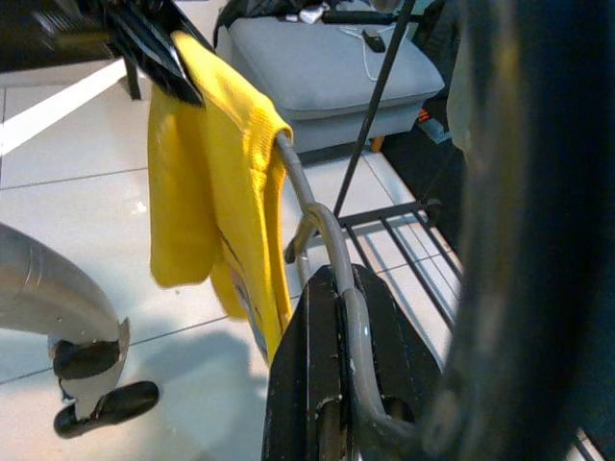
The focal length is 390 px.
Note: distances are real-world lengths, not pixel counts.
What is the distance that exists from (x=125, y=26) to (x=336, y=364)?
0.220 meters

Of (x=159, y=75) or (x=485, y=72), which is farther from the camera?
(x=159, y=75)

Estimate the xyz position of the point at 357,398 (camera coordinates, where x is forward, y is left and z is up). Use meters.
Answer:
(0.063, -0.008, -0.028)

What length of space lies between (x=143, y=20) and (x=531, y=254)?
0.766 feet

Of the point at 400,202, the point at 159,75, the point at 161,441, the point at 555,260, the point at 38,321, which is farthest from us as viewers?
the point at 400,202

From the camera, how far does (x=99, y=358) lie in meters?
0.532

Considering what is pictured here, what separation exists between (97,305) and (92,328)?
31 mm

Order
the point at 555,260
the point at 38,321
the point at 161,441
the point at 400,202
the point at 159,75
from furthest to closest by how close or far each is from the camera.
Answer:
1. the point at 400,202
2. the point at 161,441
3. the point at 38,321
4. the point at 159,75
5. the point at 555,260

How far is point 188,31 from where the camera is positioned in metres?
0.224

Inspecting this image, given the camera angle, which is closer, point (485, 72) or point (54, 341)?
point (485, 72)

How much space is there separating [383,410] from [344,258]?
0.124ft

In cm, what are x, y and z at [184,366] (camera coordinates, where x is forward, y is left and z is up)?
(82.5, 26.0, -30.1)

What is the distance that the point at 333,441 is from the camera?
2.43 inches

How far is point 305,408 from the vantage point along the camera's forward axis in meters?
0.063

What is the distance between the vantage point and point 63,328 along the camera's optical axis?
1.504 feet

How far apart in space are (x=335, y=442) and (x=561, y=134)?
0.055 m

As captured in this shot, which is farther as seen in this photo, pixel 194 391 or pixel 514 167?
pixel 194 391

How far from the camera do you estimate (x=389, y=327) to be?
0.073 metres

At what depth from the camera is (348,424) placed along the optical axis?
6.4cm

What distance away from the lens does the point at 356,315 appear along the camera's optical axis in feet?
0.247

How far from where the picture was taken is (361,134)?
715mm

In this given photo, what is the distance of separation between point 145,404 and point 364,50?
1.026m

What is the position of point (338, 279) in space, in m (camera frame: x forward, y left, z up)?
(0.087, -0.007, -0.012)
